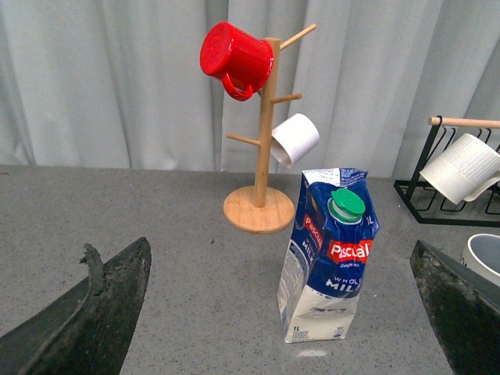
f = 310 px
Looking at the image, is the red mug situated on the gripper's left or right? left
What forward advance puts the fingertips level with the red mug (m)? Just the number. 0.322
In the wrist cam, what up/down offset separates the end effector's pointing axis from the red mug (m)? 0.020 up
